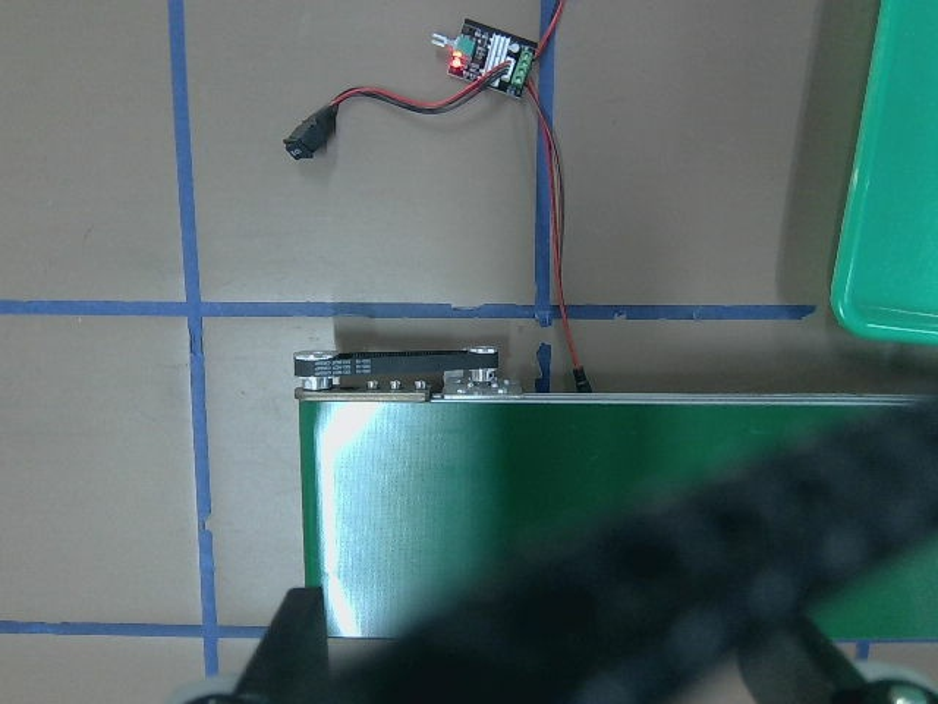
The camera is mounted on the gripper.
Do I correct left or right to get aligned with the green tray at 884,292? Right
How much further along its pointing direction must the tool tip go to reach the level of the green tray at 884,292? 12.1in
